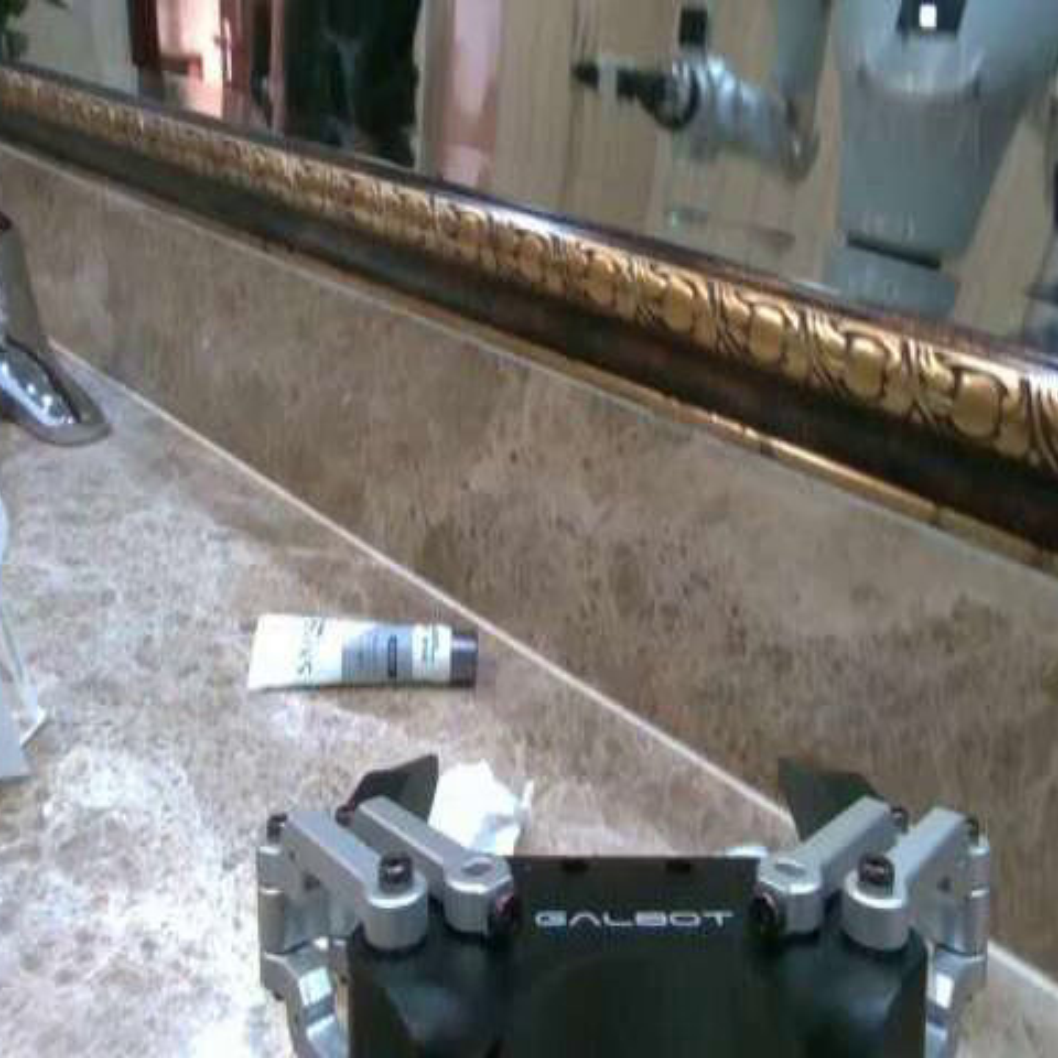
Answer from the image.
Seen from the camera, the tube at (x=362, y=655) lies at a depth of 0.368 metres.
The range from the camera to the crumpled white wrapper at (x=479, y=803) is 0.315 metres.
